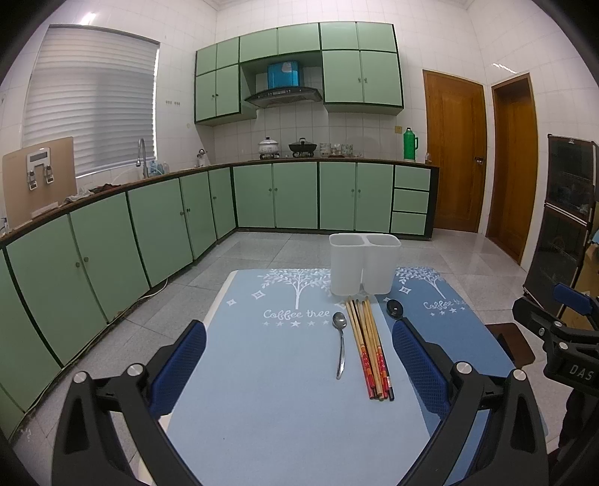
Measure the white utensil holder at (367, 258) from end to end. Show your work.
True span ~ 13.2 cm
Edge pixels: (365, 233), (365, 291)
Span in the image = 291 - 233 = 58 px
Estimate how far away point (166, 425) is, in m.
0.21
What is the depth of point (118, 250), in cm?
107.9
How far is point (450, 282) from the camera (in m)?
1.44
